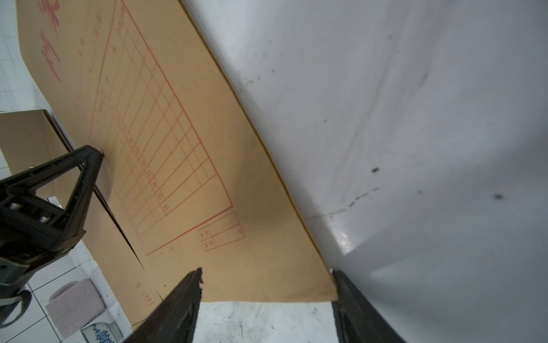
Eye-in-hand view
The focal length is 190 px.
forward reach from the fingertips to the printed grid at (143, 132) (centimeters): 7.6
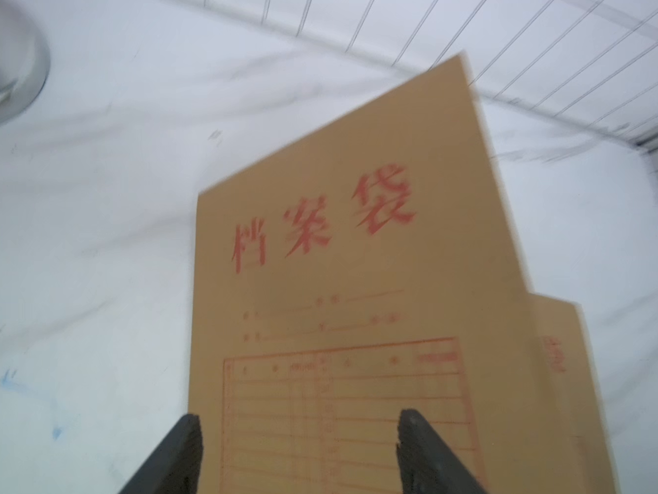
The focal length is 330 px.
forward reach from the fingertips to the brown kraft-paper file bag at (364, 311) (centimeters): 8.9
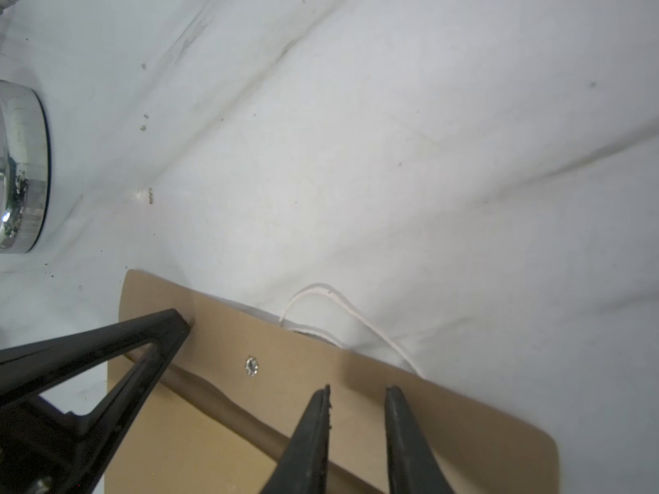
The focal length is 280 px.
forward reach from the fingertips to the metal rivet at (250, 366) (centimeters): 3.1
